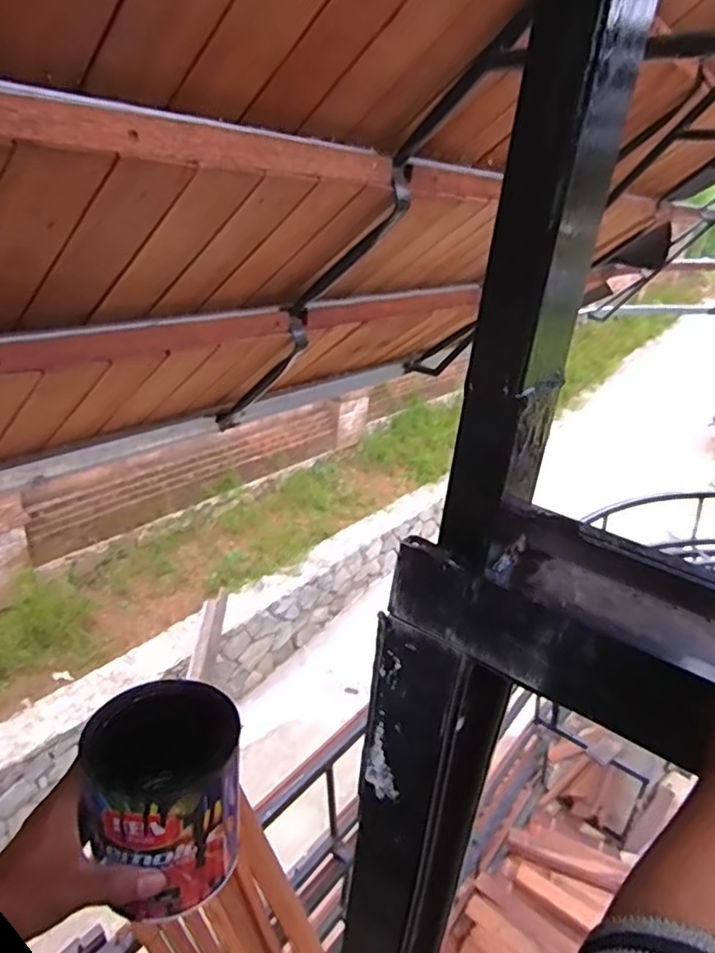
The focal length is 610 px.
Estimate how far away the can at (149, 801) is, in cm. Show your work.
Edge pixels: (159, 680), (159, 922)
Real size ≈ 18.1 cm
Size in pixels = 922 - 680 = 242 px
Depth = focal length * real size / size in pixels = 610 * 18.1 / 242 = 45.6 cm
